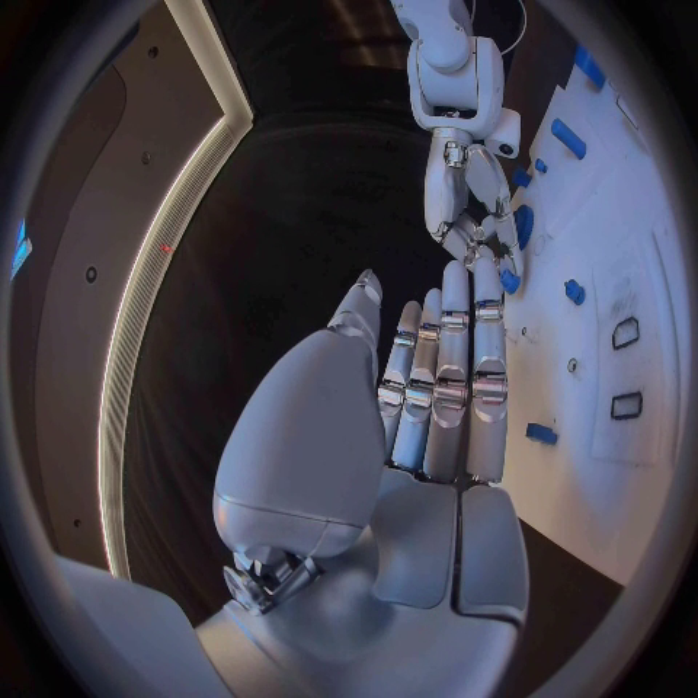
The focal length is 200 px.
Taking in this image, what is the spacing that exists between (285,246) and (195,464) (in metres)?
0.815

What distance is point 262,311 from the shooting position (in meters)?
0.701

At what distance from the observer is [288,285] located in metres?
0.706

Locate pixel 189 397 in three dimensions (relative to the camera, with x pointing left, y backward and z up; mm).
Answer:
(695, -677, -160)

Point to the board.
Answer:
(611,278)

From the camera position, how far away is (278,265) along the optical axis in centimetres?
73.0

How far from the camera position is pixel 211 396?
26.23 inches

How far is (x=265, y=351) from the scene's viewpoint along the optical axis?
0.671 metres

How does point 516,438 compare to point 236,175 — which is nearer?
point 516,438

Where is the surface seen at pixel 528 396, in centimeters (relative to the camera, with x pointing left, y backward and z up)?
(-18.4, -15.8, -3.8)

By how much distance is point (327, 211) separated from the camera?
29.49 inches

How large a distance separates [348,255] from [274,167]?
688 mm

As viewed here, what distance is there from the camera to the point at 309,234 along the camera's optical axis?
73.8cm

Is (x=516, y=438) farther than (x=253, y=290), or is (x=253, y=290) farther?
(x=253, y=290)

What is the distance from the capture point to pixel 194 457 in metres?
0.625

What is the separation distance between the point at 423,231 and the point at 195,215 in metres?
1.315

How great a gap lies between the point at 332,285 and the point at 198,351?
24.52 inches

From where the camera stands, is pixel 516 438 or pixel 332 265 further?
pixel 332 265
